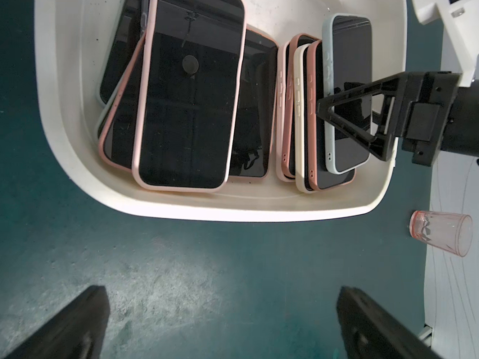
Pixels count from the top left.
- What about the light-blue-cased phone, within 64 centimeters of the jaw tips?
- Yep.
